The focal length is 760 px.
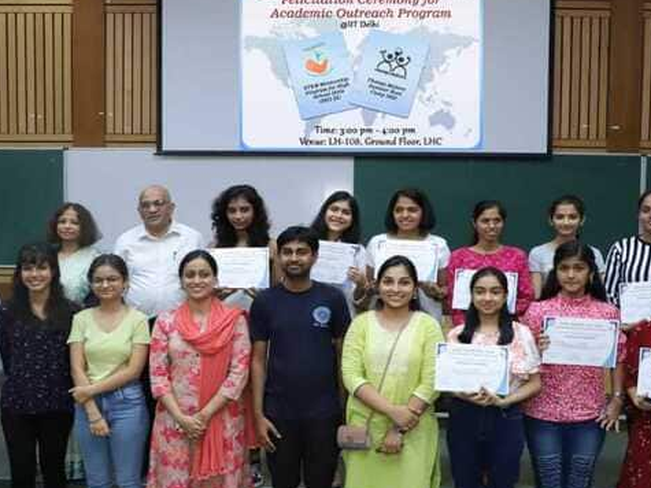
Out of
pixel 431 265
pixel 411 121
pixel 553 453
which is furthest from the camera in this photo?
pixel 411 121

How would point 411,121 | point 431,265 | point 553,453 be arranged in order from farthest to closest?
point 411,121, point 431,265, point 553,453

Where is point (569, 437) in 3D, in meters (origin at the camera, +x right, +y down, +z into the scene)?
(1.08, 0.86, 3.34)

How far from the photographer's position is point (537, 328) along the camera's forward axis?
336 centimetres

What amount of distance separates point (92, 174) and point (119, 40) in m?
1.15

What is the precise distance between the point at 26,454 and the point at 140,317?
2.86 feet

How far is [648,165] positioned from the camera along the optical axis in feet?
20.8

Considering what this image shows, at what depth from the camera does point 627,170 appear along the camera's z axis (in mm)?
6299

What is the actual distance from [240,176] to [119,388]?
2.98 m

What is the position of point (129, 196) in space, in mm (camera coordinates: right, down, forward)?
(-1638, -394, 6302)

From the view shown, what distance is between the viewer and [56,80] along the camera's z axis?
20.9 feet

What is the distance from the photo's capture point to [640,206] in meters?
3.92

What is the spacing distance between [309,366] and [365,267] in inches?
31.8

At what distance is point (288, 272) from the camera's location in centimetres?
349

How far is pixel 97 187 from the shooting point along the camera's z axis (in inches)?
249

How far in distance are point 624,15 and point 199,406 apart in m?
4.88

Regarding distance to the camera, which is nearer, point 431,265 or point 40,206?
point 431,265

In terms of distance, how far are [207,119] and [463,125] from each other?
6.84 ft

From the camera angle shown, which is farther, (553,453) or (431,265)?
(431,265)

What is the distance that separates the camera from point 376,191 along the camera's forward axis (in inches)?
246

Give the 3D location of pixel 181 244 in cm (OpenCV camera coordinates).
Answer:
(-78, 0, 411)

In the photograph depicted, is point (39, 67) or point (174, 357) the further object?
point (39, 67)

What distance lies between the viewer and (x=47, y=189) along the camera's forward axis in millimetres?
6377
